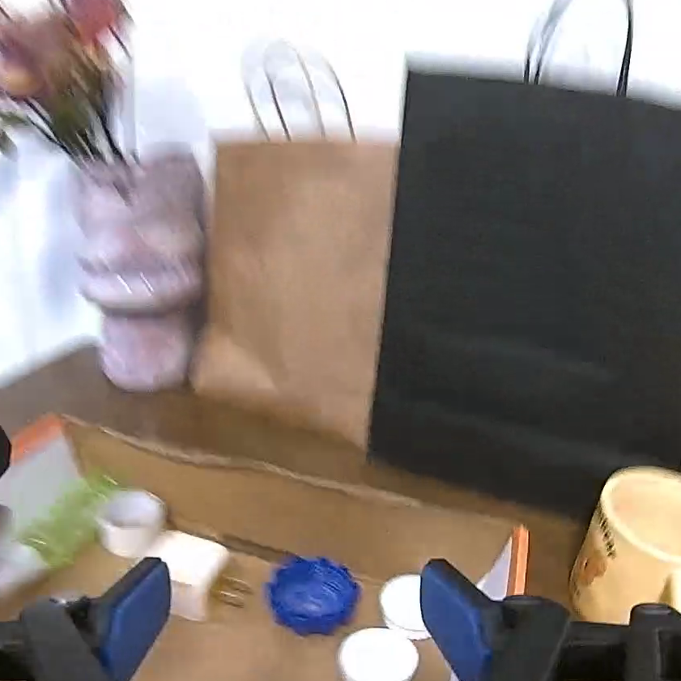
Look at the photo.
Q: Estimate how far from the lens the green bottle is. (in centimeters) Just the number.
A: 40.3
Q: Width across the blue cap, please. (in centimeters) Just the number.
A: 5.6
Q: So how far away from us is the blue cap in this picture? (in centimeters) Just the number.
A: 35.1
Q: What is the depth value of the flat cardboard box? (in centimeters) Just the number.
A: 37.5
